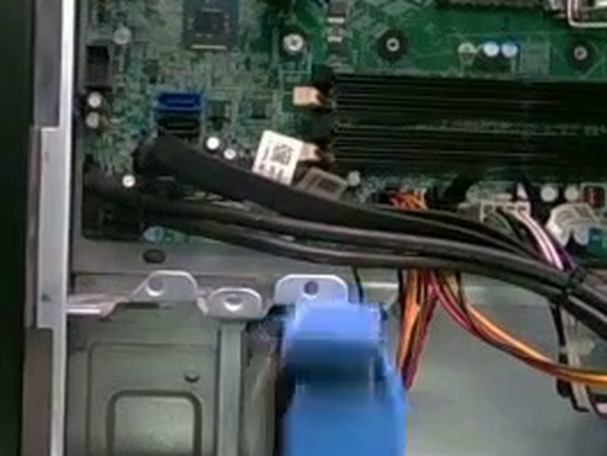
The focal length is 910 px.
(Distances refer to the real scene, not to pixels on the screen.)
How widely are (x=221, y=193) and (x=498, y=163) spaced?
120 millimetres

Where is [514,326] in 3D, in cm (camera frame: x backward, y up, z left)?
(-37.6, -4.1, -8.6)

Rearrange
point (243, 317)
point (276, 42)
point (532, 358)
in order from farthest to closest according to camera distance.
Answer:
point (276, 42) → point (532, 358) → point (243, 317)

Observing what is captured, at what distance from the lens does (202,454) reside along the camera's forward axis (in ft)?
1.176

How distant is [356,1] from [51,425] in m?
0.223

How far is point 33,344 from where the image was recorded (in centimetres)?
19.4

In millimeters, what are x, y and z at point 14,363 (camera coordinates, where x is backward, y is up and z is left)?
(-189, -29, 61)

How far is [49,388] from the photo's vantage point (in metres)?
0.195

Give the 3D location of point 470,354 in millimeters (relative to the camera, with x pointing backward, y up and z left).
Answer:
(-373, -52, -68)

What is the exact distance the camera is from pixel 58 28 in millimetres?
199

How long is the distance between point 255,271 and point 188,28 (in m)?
0.097

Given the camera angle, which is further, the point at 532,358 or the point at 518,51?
the point at 518,51

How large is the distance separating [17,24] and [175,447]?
21.2 cm

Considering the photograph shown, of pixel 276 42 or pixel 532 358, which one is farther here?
pixel 276 42

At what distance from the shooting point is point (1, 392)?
18.8 cm

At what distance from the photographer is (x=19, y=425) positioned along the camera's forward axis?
0.189 m

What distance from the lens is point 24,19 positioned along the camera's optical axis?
193 mm

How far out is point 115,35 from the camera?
1.143ft

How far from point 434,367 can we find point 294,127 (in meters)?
0.113

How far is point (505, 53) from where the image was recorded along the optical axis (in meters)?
0.358

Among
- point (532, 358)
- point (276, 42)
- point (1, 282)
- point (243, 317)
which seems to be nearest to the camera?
point (1, 282)

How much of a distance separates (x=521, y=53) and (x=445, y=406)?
144mm
